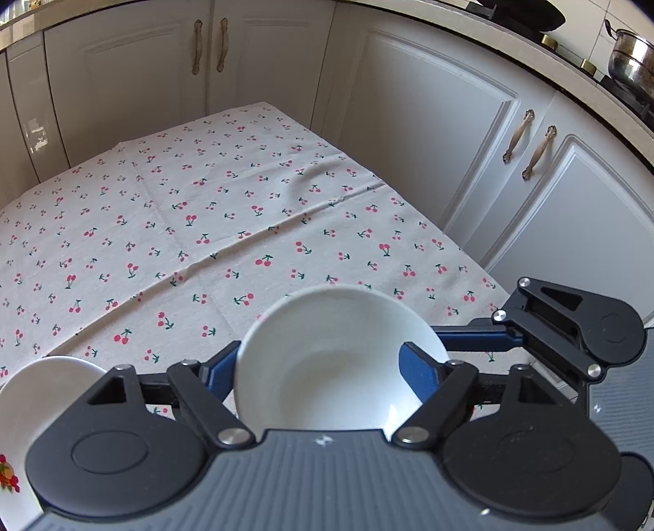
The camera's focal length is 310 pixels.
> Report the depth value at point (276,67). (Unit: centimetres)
about 69.6 centimetres
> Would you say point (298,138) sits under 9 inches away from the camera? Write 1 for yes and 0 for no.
0
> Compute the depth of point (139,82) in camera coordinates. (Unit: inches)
about 19.0 inches
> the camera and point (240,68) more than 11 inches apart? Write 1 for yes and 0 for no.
1
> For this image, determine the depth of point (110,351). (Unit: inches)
about 8.1 inches
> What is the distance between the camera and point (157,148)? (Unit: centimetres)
about 37.6 centimetres
